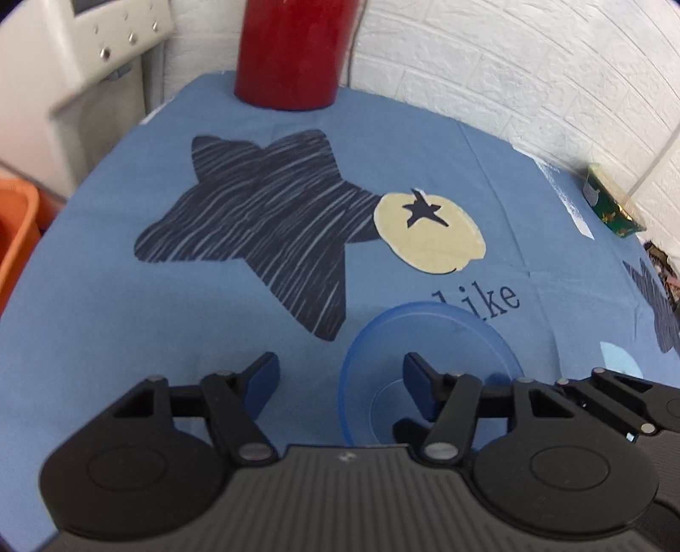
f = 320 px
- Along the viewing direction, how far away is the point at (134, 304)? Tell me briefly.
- 6.3 inches from the camera.
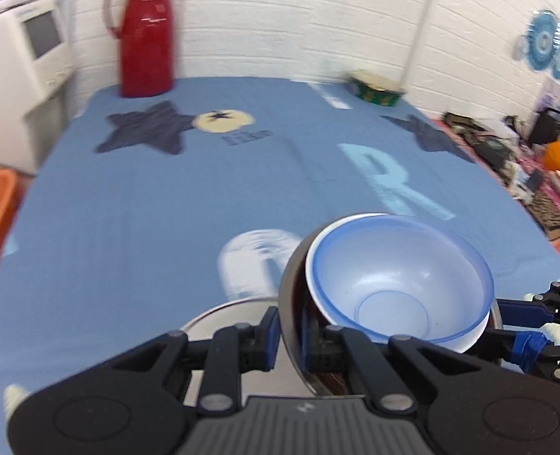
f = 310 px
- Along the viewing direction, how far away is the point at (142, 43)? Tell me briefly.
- 20.4 inches from the camera.
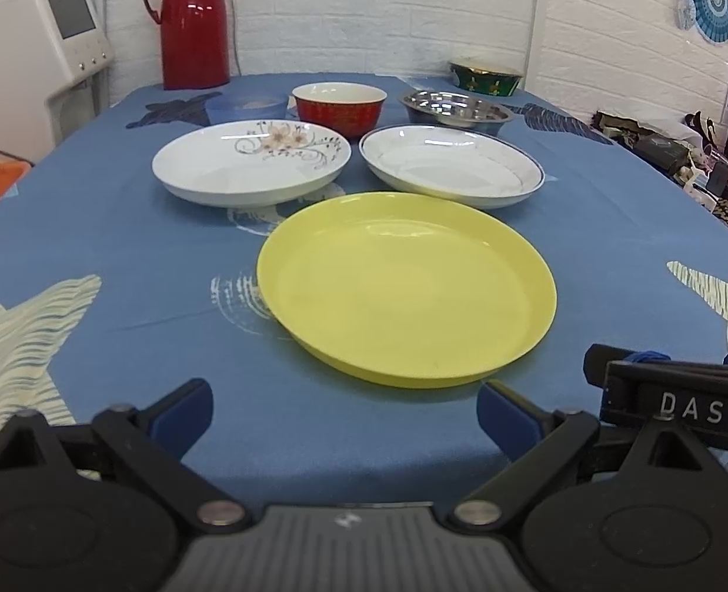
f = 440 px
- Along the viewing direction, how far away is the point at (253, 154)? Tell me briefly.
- 16.8 inches from the camera.
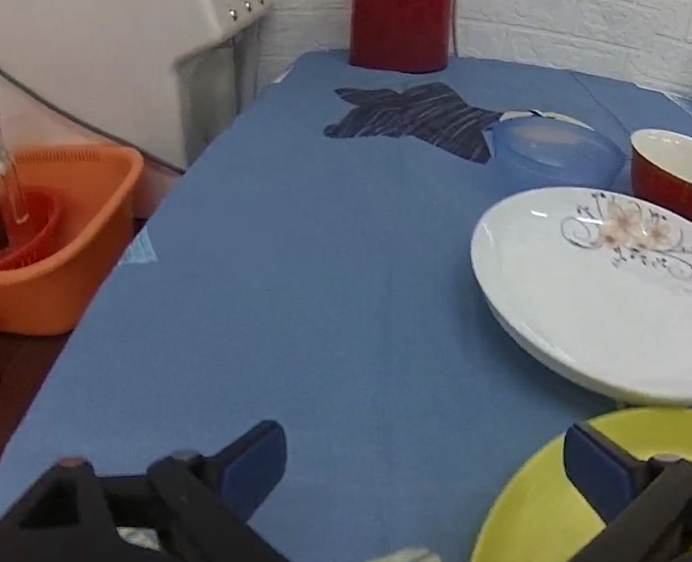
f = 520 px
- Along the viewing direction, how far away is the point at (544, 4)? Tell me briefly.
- 25.9 inches from the camera.
